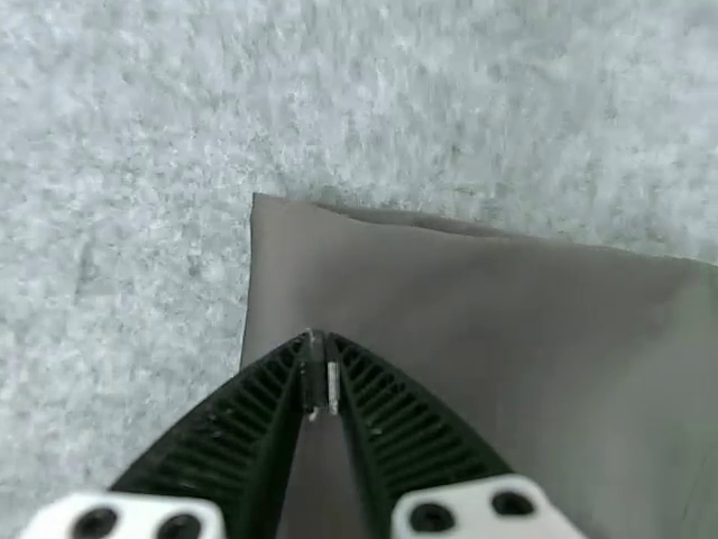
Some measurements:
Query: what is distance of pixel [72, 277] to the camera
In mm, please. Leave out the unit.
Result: 139
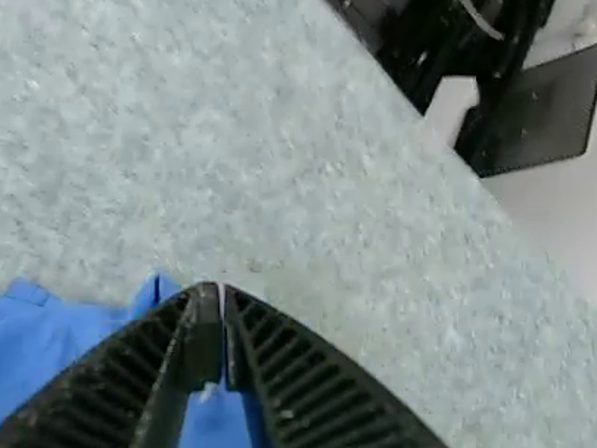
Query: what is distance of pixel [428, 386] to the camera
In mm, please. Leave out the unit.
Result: 406
